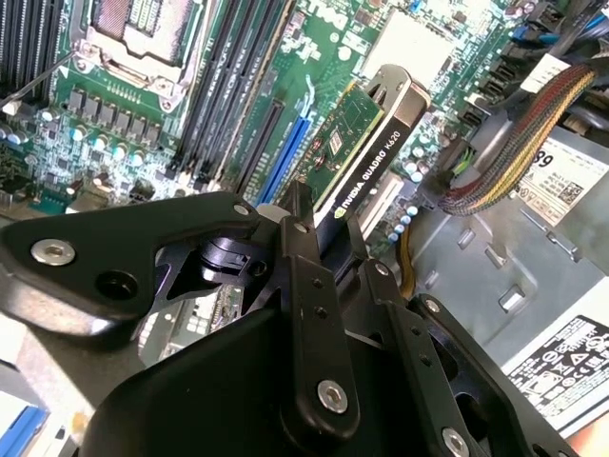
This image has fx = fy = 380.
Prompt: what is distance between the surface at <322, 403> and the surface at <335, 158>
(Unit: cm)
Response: 9.5 cm

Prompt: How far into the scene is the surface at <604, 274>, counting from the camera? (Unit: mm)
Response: 161 mm

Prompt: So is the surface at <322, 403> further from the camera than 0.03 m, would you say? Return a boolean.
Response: true

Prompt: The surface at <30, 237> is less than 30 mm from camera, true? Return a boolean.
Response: false

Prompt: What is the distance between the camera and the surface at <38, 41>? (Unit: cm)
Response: 23.3 cm

